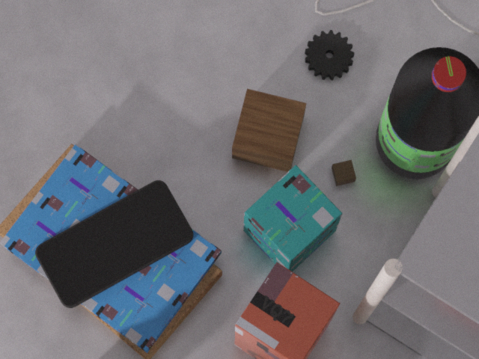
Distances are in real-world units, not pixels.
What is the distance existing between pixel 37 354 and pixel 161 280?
0.541ft

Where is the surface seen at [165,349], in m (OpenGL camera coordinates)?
(-0.079, -0.181, -1.944)

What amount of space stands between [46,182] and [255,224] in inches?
9.12

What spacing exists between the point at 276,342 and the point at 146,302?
212 millimetres

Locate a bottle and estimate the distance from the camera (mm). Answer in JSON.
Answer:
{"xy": [428, 112], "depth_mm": 1726}

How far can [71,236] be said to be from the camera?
1891mm

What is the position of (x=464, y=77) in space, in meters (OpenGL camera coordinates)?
(0.207, 0.094, -1.679)

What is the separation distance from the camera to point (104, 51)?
2001 millimetres

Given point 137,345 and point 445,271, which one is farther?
point 137,345

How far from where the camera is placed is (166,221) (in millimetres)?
1894

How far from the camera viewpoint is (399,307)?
68.58 inches

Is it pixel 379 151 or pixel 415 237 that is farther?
pixel 379 151

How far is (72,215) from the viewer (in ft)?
6.244

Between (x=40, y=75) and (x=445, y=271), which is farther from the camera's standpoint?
(x=40, y=75)

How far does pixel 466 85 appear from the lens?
67.40 inches

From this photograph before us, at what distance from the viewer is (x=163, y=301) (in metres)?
1.888

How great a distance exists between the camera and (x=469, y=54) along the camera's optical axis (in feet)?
6.570

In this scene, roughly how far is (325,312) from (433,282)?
0.669ft

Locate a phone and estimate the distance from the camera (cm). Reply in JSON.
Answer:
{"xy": [114, 244], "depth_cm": 189.0}
